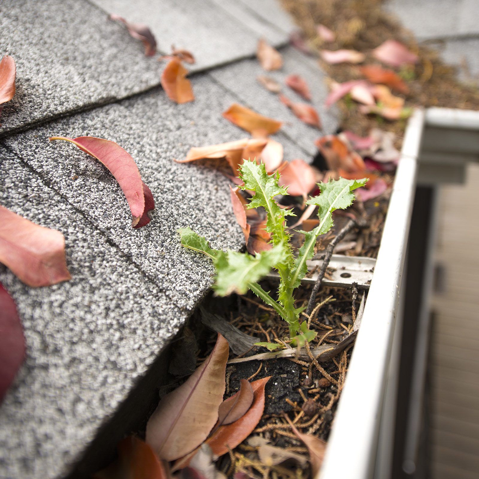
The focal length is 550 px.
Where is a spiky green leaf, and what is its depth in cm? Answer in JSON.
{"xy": [326, 209], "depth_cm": 30.6}
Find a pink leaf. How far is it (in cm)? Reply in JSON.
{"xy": [120, 174], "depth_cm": 29.4}
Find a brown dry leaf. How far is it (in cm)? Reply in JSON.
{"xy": [190, 408], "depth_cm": 26.9}
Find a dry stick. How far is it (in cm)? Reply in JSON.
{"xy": [328, 259], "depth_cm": 31.9}
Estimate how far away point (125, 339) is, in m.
0.252
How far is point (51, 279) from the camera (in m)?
0.253
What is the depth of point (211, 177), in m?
0.341
